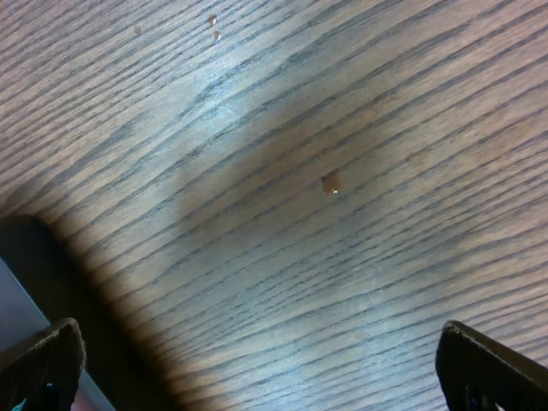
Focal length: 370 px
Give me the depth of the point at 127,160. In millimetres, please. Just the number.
170
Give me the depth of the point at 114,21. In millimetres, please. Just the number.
154
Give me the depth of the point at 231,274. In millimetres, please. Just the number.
184
